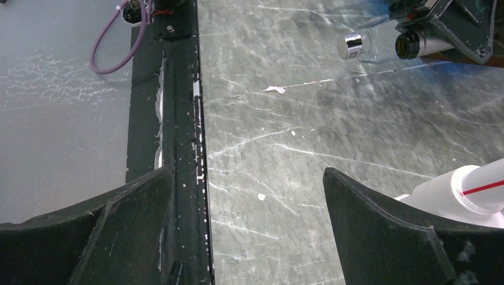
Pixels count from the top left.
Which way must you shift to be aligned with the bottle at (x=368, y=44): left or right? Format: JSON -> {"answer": "right"}
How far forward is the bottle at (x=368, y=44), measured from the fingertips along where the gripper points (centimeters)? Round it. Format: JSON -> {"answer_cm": 24}
